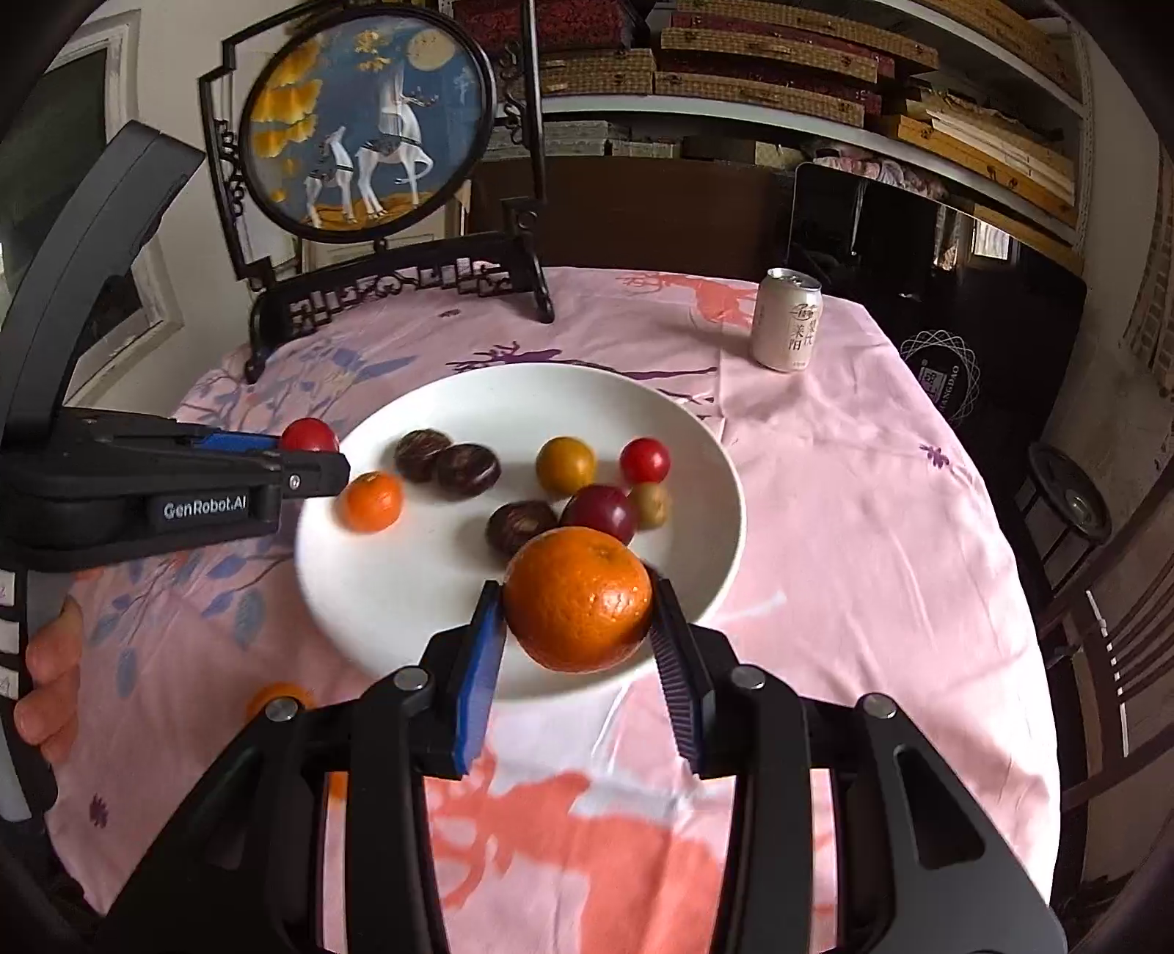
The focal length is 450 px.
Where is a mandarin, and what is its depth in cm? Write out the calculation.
Location: (577, 594)
Edge pixels: (502, 599), (651, 599)
Apparent size = 651 - 502 = 149 px
Real size ≈ 3.8 cm
Distance from the camera = focal length × real size / apparent size = 450 × 3.8 / 149 = 11.5 cm
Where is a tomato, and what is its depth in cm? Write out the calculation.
Location: (646, 461)
Edge pixels: (619, 462), (670, 458)
Apparent size = √((670 - 619)² + (462 - 458)²) = 51 px
Real size ≈ 3.0 cm
Distance from the camera = focal length × real size / apparent size = 450 × 3.0 / 51 = 26.5 cm
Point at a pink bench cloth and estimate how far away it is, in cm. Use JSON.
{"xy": [580, 839], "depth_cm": 14.3}
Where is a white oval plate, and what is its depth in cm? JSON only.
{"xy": [393, 588], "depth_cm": 23.0}
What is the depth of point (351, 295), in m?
0.480
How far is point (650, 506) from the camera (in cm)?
24.4
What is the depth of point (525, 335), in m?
0.449
